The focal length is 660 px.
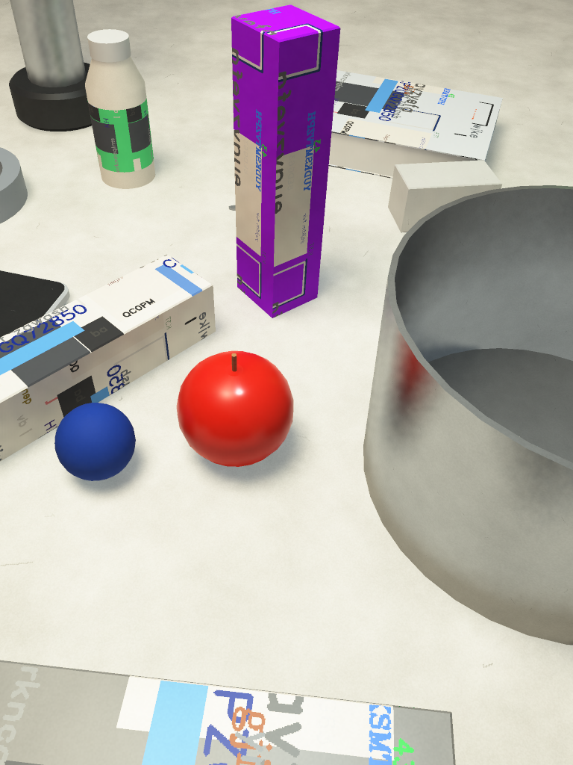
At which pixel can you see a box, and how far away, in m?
(435, 187), 0.496 m

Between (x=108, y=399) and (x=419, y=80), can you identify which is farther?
(x=419, y=80)

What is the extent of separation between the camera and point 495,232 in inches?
14.17

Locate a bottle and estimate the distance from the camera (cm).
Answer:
(119, 112), 50.7 cm

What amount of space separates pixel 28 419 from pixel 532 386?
0.290 m

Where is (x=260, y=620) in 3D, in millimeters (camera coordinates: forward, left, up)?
(296, 12, -107)

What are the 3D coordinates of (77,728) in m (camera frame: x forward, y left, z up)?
(0.183, 0.058, -0.096)

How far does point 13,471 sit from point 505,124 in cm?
57.2

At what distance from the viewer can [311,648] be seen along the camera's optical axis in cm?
28.9

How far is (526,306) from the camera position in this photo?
40.0cm

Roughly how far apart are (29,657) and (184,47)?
718 mm

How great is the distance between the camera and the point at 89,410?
32.8 centimetres

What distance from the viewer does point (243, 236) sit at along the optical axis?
426 mm

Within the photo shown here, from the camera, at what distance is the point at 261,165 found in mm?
375

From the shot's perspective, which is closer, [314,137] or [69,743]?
[69,743]

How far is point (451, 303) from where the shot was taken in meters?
0.385

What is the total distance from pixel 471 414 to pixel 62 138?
1.715ft

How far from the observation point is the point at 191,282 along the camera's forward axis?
403mm

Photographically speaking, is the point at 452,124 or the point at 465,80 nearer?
the point at 452,124
